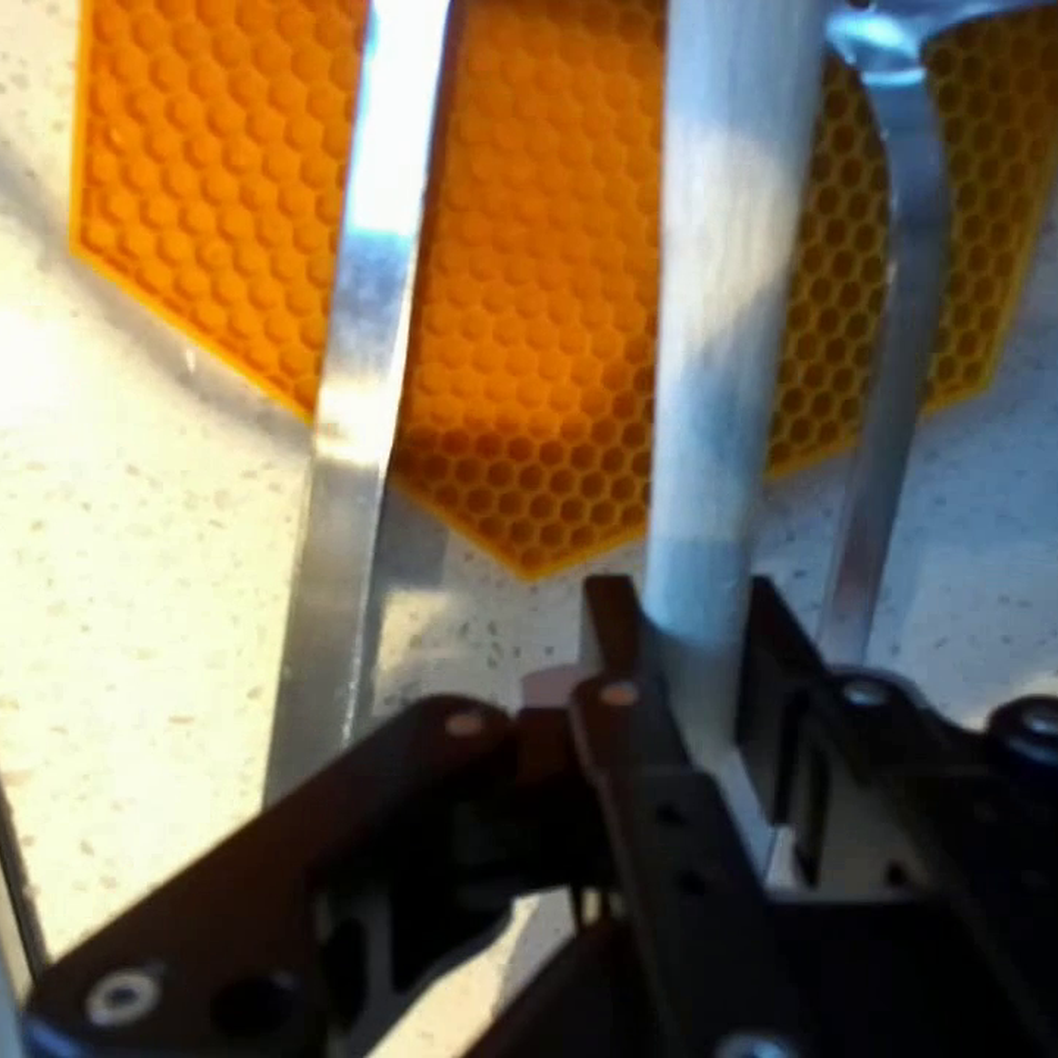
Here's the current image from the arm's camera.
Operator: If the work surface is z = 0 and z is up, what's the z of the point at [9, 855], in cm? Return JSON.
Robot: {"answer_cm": 0.0}
